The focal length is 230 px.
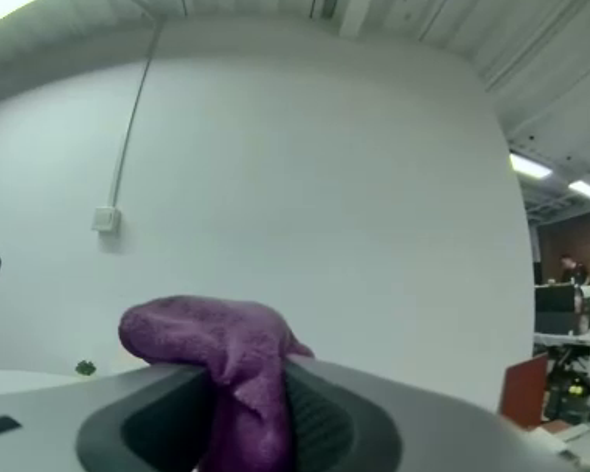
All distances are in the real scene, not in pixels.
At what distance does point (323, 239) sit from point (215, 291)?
41.0cm

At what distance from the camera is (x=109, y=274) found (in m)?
0.656

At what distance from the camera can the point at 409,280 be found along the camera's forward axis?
0.867m

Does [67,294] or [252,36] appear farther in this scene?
[252,36]

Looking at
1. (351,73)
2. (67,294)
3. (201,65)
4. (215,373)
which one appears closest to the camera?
(215,373)

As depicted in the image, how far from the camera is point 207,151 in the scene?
0.808m

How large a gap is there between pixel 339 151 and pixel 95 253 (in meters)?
1.014

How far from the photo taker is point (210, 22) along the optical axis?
95.2 cm

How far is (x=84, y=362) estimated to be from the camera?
0.510 meters

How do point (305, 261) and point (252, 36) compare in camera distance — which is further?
point (252, 36)

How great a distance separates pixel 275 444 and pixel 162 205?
83.2cm

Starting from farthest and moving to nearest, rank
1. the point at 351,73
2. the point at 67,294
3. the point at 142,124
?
1. the point at 351,73
2. the point at 142,124
3. the point at 67,294

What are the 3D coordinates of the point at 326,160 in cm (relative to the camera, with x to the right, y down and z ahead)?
(12.7, -28.8, 89.4)

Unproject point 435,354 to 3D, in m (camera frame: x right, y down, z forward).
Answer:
(0.567, 0.456, 0.836)

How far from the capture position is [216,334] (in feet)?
0.291

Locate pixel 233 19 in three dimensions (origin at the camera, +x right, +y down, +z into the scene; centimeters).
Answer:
(-27.4, -119.2, 98.2)

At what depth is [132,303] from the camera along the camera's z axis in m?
0.658

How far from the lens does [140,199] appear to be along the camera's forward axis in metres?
0.726

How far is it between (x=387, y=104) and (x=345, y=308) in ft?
3.018

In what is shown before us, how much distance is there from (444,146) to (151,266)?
1.368 metres

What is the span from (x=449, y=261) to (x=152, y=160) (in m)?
1.247

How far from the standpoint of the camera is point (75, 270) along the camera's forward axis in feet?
2.054

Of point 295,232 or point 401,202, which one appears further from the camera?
point 401,202
